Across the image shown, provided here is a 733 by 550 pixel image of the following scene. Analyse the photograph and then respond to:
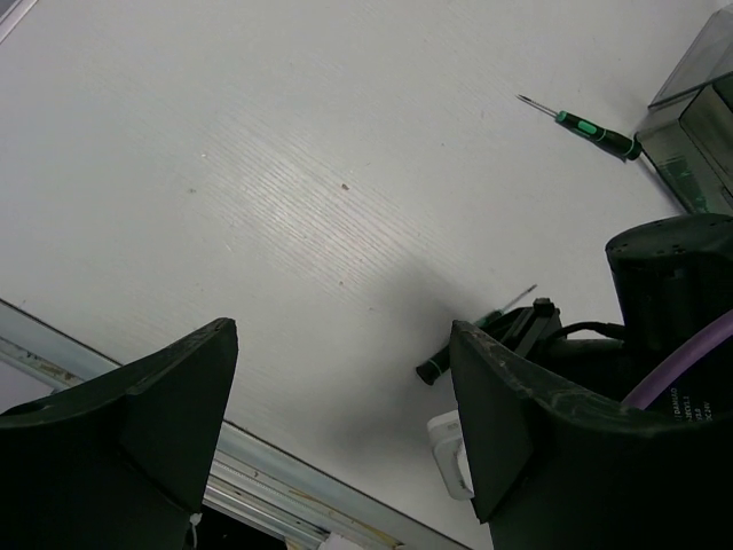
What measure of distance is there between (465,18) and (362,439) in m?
0.390

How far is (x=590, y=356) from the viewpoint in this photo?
265mm

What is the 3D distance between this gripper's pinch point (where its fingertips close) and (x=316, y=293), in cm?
21.9

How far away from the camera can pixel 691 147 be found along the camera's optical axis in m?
0.428

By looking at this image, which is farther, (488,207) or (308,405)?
(488,207)

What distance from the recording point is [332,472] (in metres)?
0.369

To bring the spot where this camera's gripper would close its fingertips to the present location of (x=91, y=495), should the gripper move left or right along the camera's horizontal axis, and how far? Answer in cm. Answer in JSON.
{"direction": "left", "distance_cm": 3.7}

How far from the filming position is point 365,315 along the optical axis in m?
0.379

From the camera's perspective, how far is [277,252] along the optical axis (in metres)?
0.358

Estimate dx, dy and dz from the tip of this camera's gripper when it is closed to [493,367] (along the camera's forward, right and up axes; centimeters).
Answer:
(-4.8, 3.6, -0.3)

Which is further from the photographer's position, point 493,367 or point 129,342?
point 129,342

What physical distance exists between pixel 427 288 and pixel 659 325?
0.198 metres

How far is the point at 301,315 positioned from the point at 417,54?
0.252 metres

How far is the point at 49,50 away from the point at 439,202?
1.038ft

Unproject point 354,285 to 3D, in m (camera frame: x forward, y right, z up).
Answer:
(0.377, -0.003, -0.005)

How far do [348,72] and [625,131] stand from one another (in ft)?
1.002

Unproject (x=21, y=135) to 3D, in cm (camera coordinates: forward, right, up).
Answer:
(30.7, -23.2, 9.9)

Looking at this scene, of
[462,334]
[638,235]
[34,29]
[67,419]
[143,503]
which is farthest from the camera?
[34,29]

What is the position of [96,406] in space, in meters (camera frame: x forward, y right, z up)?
(0.076, -0.045, -0.022)

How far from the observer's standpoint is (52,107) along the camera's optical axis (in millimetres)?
312

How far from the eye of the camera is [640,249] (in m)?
0.216

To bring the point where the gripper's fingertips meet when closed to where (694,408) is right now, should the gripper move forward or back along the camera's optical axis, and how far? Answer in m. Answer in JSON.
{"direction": "forward", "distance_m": 0.067}

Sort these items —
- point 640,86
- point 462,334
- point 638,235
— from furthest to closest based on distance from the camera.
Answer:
1. point 640,86
2. point 638,235
3. point 462,334

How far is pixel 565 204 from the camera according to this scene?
17.50 inches

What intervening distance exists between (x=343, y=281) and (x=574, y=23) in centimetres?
35.8

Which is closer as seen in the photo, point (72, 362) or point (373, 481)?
point (72, 362)

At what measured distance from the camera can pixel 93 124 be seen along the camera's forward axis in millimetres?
320
